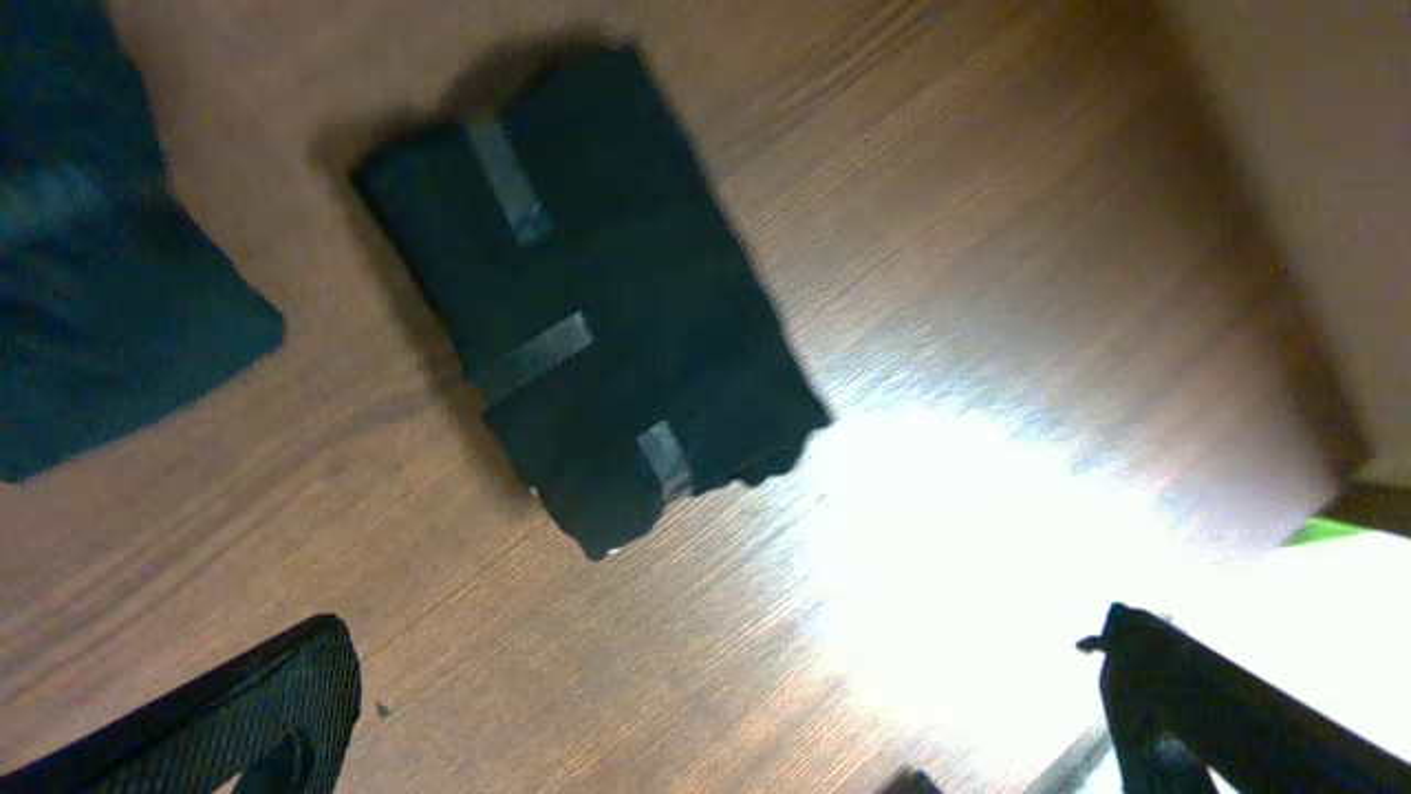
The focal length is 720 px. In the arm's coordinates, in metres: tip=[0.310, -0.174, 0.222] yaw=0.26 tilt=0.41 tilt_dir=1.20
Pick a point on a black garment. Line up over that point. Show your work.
Black garment: pixel (609, 265)
Where the gripper would land: (583, 439)
Gap right in the picture ≈ 0.010 m
Gap up in the picture ≈ 0.065 m
Picture right, in the arm's axes = (cos(yaw), sin(yaw)) = (cos(0.26), sin(0.26)) = (0.966, 0.257)
Picture up, in the arm's axes = (-sin(yaw), cos(yaw)) = (-0.257, 0.966)
Move = gap right × picture right + gap up × picture up = 0.010 × (0.966, 0.257) + 0.065 × (-0.257, 0.966) = (-0.007, 0.065) m
Target = tip + move = (0.310, -0.174) + (-0.007, 0.065) = (0.303, -0.109) m
Length of the move = √((-0.007)² + 0.065²) = 0.065 m
Already lined up (within 0.02 m)? 0.065 ≥ 0.02, so no
